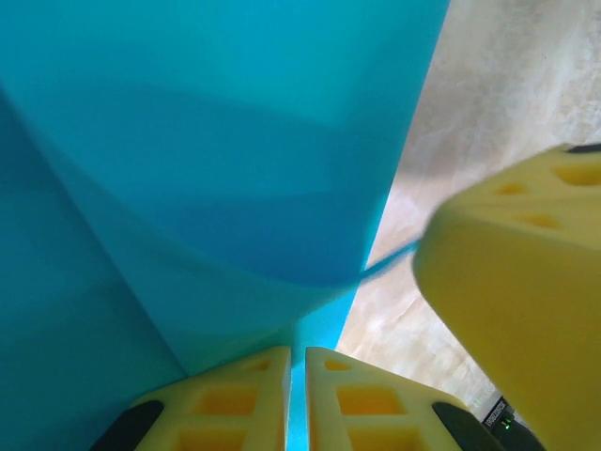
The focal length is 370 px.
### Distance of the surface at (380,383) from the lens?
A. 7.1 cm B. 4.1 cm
A

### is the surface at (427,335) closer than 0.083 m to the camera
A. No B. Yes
A

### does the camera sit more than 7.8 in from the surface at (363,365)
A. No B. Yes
A

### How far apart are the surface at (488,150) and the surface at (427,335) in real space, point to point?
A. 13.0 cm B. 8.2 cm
B

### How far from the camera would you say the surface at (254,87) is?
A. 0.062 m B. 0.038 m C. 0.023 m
A

